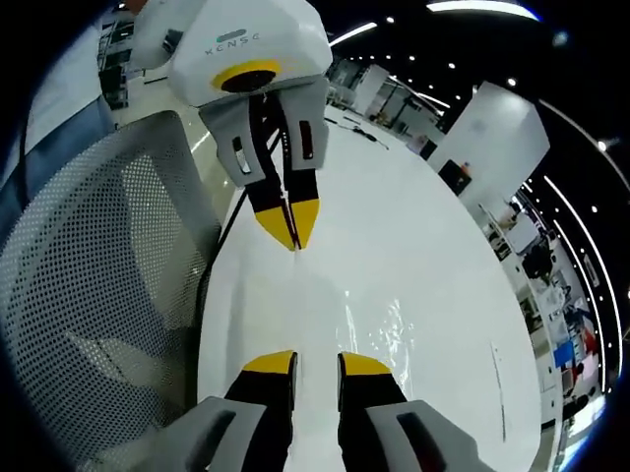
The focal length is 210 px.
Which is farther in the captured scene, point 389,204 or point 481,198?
point 481,198

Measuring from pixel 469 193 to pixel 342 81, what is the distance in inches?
167.35

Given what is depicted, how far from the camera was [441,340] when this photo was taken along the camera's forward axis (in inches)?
11.07

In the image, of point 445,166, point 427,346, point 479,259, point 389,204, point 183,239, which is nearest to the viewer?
point 183,239

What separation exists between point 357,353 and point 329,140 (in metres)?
0.655

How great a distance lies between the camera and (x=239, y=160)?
134mm

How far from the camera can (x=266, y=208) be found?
15.4 cm

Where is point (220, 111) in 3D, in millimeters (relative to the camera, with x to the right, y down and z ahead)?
(-63, -91, 104)

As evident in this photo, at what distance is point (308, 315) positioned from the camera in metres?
0.226

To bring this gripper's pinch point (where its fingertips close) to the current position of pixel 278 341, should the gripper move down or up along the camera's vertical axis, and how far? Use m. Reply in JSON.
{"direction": "down", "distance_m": 0.039}

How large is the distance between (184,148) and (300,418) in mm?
294

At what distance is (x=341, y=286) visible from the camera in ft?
0.890

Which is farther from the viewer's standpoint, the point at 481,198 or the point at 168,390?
the point at 481,198

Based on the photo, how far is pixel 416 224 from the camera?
50.0 cm

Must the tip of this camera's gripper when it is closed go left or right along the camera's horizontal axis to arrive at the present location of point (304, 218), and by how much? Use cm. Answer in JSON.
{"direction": "left", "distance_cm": 2.0}

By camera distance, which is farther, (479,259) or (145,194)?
(479,259)

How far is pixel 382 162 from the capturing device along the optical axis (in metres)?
0.732

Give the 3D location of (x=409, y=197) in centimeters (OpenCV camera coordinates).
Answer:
(29.9, -16.7, 60.9)

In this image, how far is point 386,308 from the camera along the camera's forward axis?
279 millimetres

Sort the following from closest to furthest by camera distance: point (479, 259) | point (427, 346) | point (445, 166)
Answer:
point (427, 346), point (479, 259), point (445, 166)

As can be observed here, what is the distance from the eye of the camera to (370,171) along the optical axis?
0.598m

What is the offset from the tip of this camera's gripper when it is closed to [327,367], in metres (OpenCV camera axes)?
(0.000, 0.070, 0.066)

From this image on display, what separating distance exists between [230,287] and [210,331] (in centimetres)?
5.5

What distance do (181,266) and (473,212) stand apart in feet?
8.829

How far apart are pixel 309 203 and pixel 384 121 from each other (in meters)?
5.881

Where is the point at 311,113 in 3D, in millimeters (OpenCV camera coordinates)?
(-3, -87, 113)

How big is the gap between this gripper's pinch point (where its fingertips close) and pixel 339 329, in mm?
110
